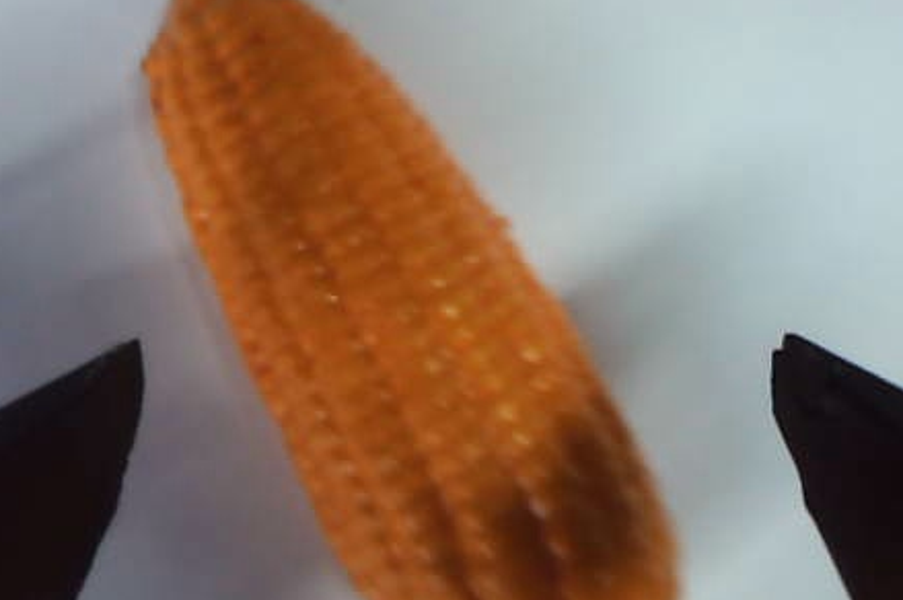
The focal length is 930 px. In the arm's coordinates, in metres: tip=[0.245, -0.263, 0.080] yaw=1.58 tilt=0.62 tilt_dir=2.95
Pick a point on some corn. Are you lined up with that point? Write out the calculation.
Corn: pixel (406, 348)
Where the gripper would land if it went straight down: (452, 373)
Gap right in the image ≈ -0.007 m
Gap up in the image ≈ 0.004 m
Image right, in the arm's axes = (cos(yaw), sin(yaw)) = (cos(1.58), sin(1.58)) = (-0.009, 1.000)
Image up, in the arm's axes = (-sin(yaw), cos(yaw)) = (-1.000, -0.009)
Move = gap right × image right + gap up × image up = -0.007 × (-0.009, 1.000) + 0.004 × (-1.000, -0.009) = (-0.004, -0.007) m
Goal = tip + move = (0.245, -0.263) + (-0.004, -0.007) = (0.241, -0.270) m
Distance to move = √((-0.004)² + (-0.007)²) = 0.008 m
Lined up (within 0.02 m)? 0.008 < 0.02, so yes
